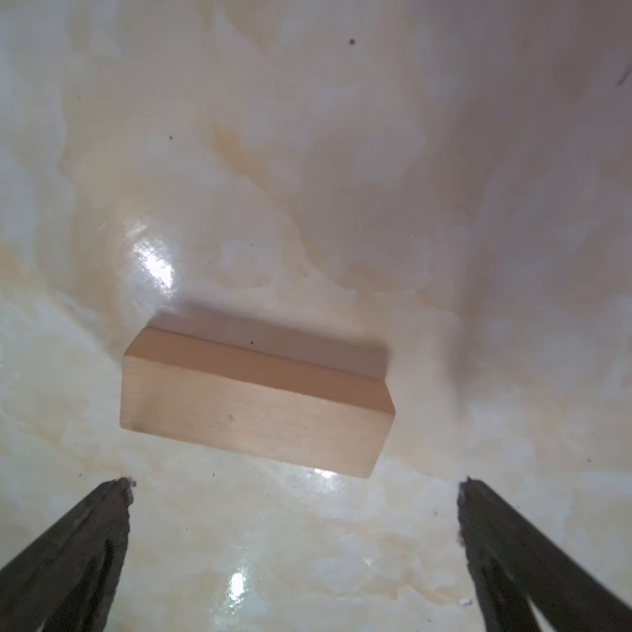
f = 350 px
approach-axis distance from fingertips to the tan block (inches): 0.4
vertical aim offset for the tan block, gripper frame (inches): up: 0.9
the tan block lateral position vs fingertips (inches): left: 0.3
